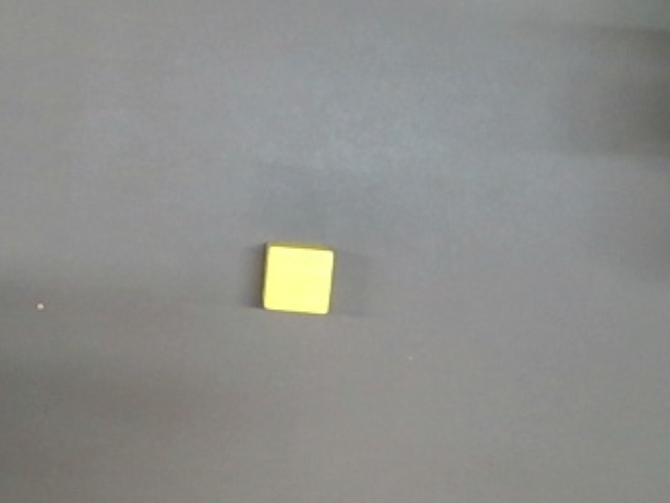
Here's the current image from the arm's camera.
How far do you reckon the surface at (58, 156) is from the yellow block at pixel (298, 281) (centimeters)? 22cm
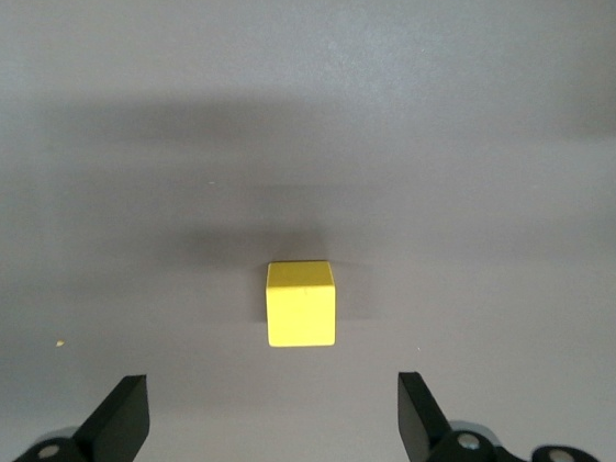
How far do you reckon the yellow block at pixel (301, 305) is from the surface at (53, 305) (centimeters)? 21cm
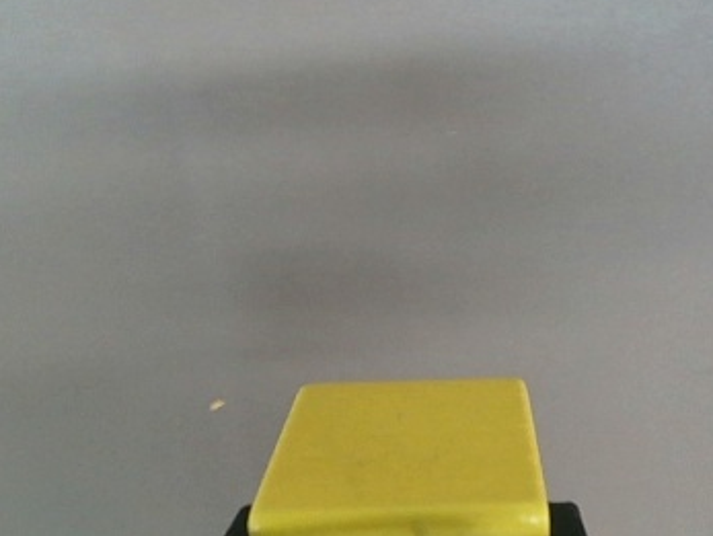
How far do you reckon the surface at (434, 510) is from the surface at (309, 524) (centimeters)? 2cm
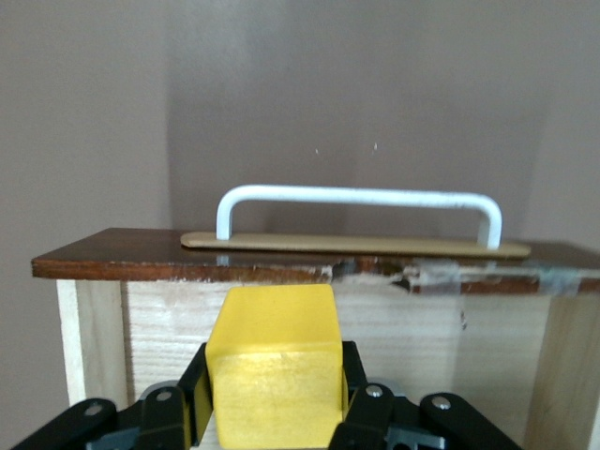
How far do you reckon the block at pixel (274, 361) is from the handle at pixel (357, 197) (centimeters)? 11cm
